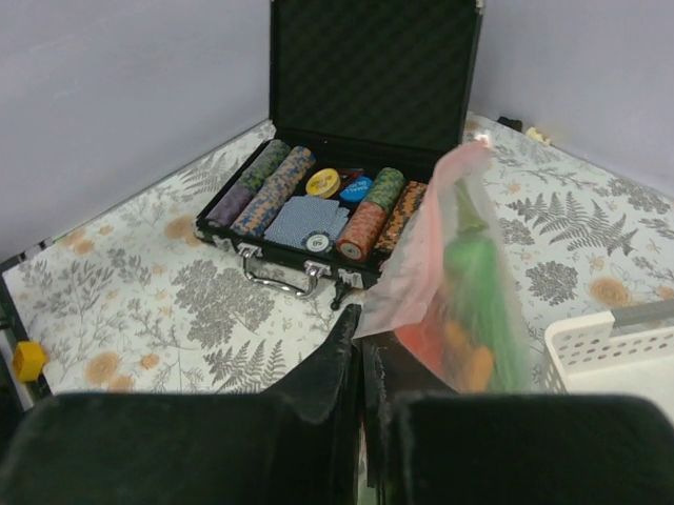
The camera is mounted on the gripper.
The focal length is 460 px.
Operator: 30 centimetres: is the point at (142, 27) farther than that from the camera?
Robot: yes
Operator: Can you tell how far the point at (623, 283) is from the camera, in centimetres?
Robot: 48.5 centimetres
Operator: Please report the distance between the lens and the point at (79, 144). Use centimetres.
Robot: 72.8 centimetres
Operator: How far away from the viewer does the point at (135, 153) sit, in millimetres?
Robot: 791 millimetres
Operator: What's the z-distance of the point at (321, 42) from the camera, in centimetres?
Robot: 64.4 centimetres
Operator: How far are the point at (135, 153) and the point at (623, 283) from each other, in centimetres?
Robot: 75.5 centimetres
